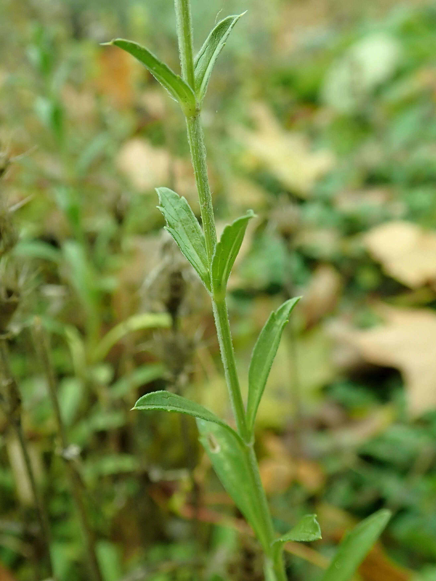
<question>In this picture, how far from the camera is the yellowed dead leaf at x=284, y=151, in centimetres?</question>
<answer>69.3 cm from the camera.</answer>
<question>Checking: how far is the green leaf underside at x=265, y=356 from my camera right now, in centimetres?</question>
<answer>The green leaf underside at x=265, y=356 sits about 21.8 cm away.</answer>
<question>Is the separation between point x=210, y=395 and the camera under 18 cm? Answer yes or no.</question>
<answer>No.</answer>
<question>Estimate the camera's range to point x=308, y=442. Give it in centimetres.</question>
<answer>It's 40.8 cm away.</answer>
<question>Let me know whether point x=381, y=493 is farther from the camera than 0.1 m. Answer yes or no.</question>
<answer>Yes.</answer>
